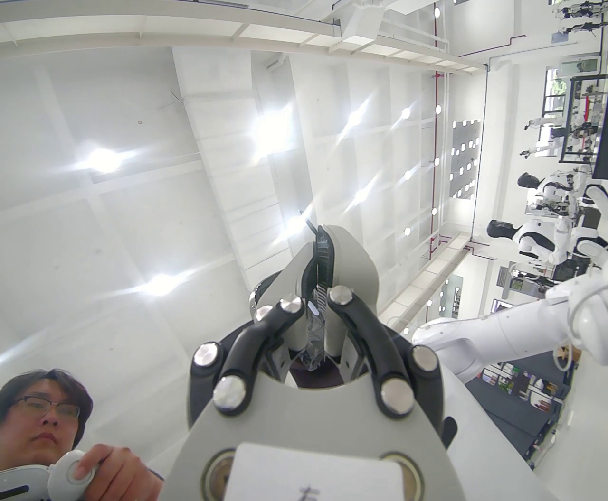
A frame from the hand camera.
Query: Compute the depth of the surface at (x=122, y=365) in camera coordinates.
a) 8.56 m
b) 4.02 m
Result: b
Query: distance camera the surface at (x=80, y=144)
a) 3.25 m
b) 2.27 m
Result: a
Query: Checking: how far is the surface at (x=155, y=194) from my camera right now?
a) 3.99 m
b) 6.50 m
Result: a
Query: Find the distance between the surface at (x=202, y=63) and the camera.
a) 16.04 m
b) 3.72 m
c) 7.73 m
d) 33.30 m
Result: b
Query: What's the depth to the surface at (x=89, y=202)?
a) 3.42 m
b) 1.59 m
Result: a
Query: What depth does the camera see the surface at (x=194, y=108) at?
a) 2.13 m
b) 3.81 m
Result: b
Query: Quick check: how far is the surface at (x=194, y=108) from the surface at (x=155, y=194)?
a) 0.38 m
b) 3.51 m
c) 1.68 m
d) 0.80 m
Result: c
Query: Work out how far the surface at (x=84, y=206) is from the camera's viewpoint.
a) 6.50 m
b) 3.39 m
c) 1.77 m
d) 12.43 m
Result: b
